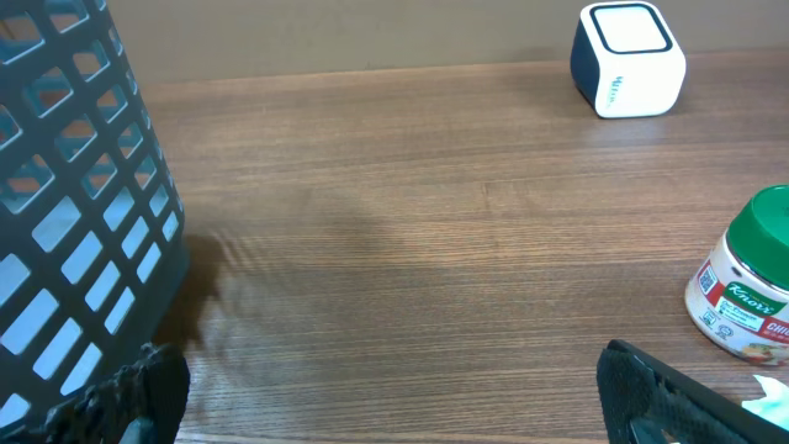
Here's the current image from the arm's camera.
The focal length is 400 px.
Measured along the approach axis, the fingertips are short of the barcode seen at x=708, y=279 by thirteen centimetres.
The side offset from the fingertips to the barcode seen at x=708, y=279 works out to nineteen centimetres right.
